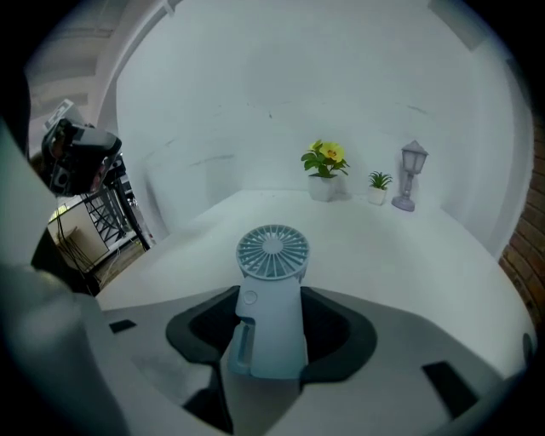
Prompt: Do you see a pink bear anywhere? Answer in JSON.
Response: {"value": false}

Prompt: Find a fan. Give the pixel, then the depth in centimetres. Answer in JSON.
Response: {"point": [270, 298], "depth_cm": 8.9}

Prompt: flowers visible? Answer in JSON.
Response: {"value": true}

